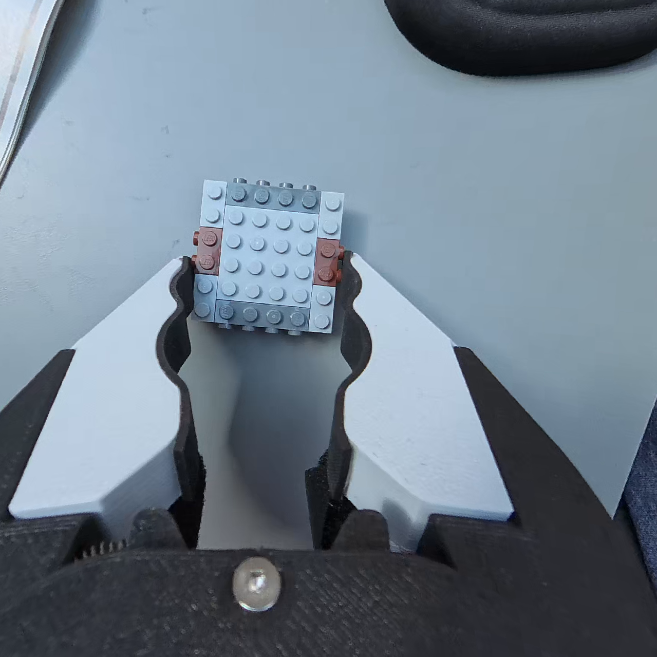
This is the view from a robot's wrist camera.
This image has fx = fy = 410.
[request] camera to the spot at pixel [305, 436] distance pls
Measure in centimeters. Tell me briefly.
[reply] 16.0 centimeters or so.
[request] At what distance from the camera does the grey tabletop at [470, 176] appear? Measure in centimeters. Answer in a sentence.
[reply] The grey tabletop at [470, 176] sits about 16.3 centimeters away.
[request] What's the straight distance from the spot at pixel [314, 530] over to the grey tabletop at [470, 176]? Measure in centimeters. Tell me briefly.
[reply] roughly 14.6 centimeters
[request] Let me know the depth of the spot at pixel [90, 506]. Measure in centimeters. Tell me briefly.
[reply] Depth: 6.0 centimeters.
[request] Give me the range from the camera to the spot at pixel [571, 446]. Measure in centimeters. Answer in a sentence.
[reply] I'd say 17.7 centimeters.
